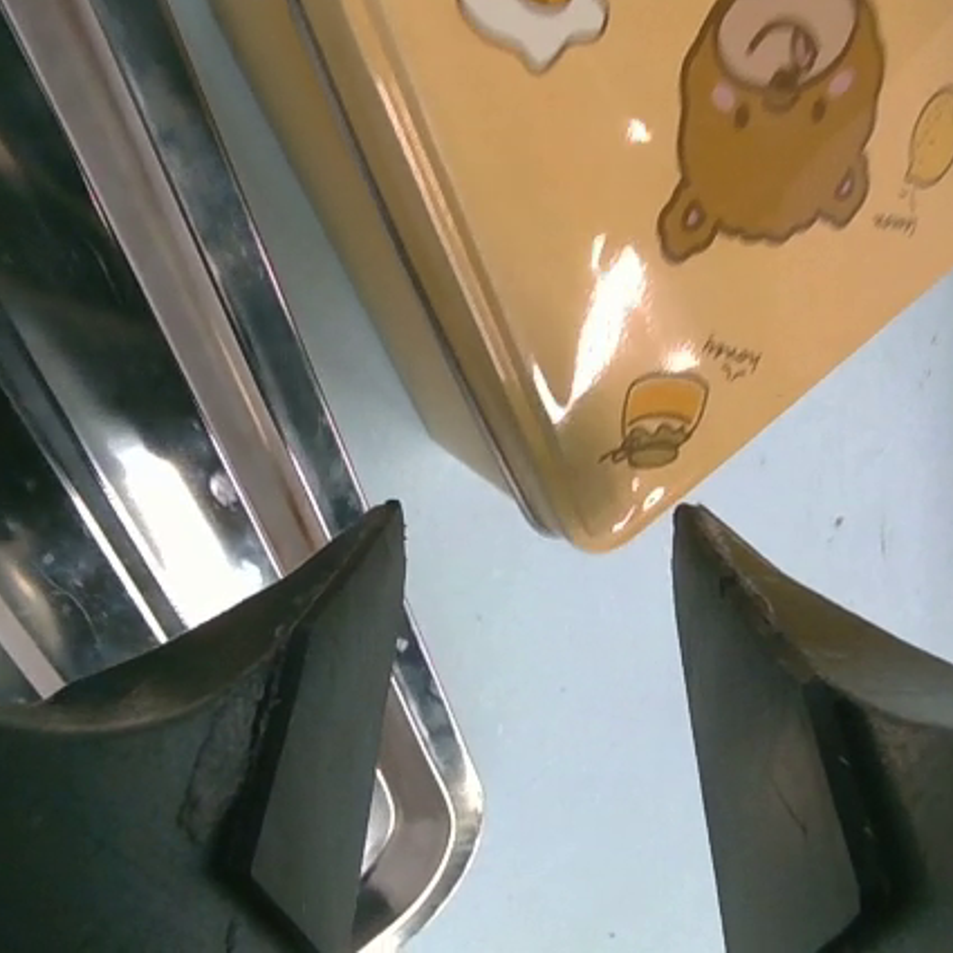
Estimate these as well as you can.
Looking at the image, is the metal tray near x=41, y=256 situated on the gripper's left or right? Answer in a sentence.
The side of the gripper that the metal tray near x=41, y=256 is on is the left.
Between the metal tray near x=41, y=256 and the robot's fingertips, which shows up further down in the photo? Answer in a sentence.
In the photo, the robot's fingertips appear further down.
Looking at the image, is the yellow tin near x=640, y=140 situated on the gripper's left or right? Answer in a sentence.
The side of the gripper that the yellow tin near x=640, y=140 is on is the right.
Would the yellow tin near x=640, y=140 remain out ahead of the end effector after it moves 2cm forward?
yes
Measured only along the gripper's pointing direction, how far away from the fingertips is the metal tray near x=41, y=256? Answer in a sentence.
Along the tool axis, the metal tray near x=41, y=256 sits beyond the tool tip by 26mm.
